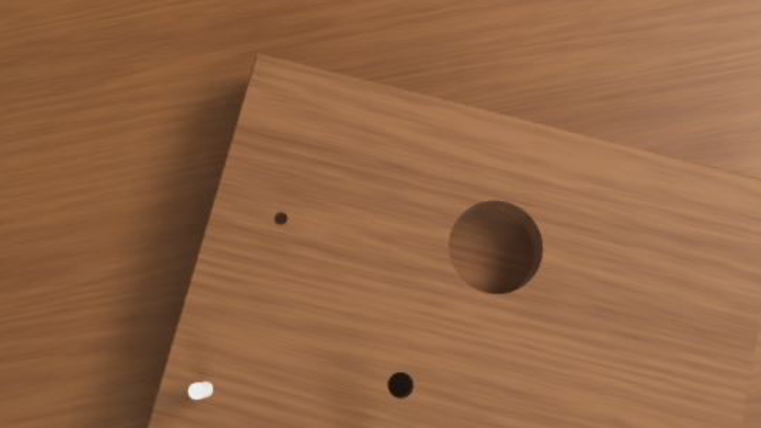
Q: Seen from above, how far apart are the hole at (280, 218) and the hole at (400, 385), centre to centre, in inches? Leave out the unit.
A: 2.5
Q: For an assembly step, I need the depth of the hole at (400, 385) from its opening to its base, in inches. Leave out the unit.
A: 0.5
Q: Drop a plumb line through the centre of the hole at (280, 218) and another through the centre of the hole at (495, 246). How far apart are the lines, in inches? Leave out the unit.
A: 2.7
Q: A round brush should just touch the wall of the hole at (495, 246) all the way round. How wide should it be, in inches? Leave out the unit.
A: 1.2
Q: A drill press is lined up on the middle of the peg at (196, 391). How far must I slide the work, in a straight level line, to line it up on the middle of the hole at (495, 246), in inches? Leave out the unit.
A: 3.9
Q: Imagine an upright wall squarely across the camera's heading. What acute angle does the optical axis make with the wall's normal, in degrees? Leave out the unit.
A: 80
